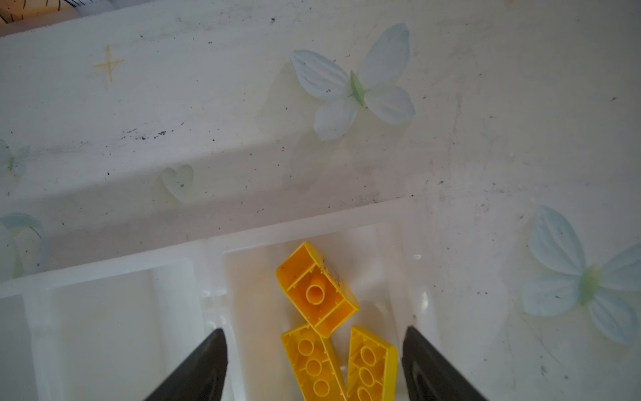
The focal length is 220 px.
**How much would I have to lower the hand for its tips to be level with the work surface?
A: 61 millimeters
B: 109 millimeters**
B

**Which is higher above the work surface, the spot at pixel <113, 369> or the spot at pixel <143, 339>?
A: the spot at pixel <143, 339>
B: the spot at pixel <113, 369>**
B

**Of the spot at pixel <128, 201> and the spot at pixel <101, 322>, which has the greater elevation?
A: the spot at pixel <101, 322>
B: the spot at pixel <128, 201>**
A

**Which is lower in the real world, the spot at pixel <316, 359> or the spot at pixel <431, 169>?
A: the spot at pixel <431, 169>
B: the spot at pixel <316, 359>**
A

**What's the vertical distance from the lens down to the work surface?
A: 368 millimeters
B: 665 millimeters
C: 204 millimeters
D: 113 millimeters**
C

